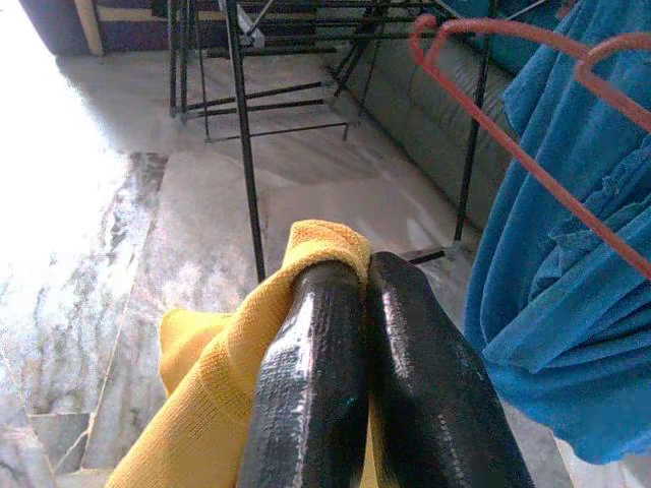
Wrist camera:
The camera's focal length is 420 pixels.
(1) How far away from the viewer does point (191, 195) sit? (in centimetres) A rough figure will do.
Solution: 110
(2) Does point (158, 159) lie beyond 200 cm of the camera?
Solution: no
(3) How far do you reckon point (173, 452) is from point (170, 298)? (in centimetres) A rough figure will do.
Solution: 86
